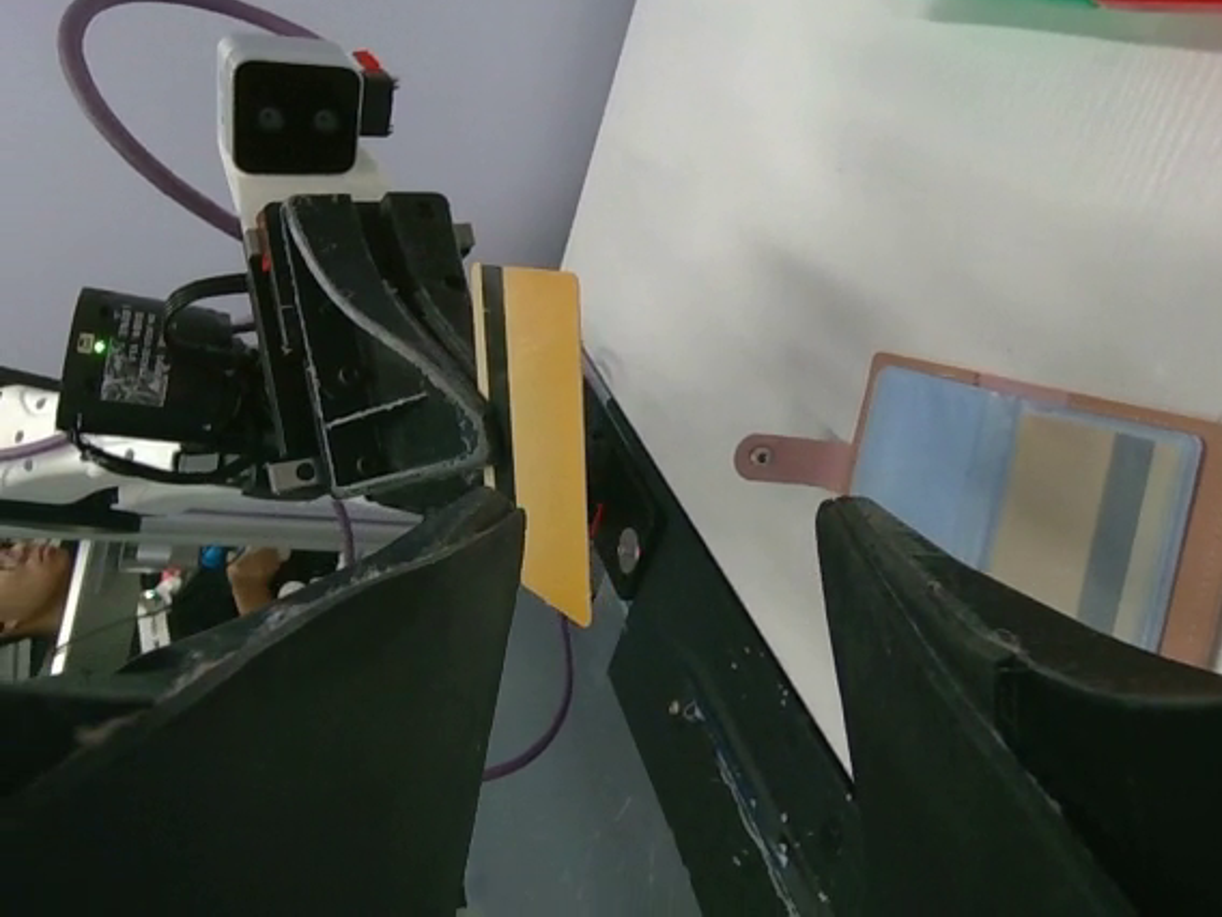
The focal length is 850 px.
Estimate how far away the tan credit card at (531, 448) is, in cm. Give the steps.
True size ≈ 8.1 cm
Endpoints: (524, 270), (538, 594)
Size in the image = sqrt((538 - 524)^2 + (594 - 270)^2) = 324 px
Depth = focal length * true size / size in the image = 850 * 8.1 / 324 = 21.2 cm
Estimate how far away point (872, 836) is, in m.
0.11
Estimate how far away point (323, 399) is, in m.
0.27
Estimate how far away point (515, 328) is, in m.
0.21
